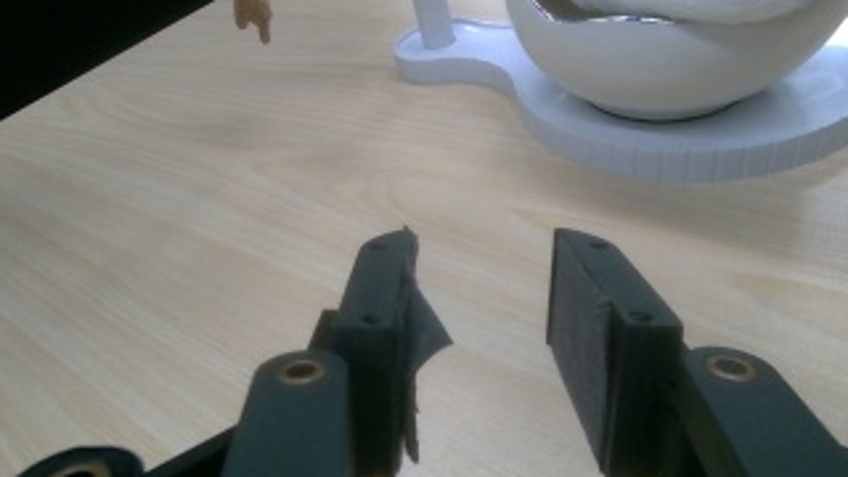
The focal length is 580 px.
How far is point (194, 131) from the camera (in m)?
0.366
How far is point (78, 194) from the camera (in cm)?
33.8
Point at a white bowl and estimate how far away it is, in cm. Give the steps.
Position in the image: (661, 70)
Opposite edges: (511, 20), (829, 38)
Size in pixels = sqrt((829 - 511)^2 + (38 - 20)^2) = 319 px
Real size ≈ 11.4 cm
Distance = focal length * real size / size in pixels = 580 * 11.4 / 319 = 20.7 cm
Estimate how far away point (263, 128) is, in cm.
34.8
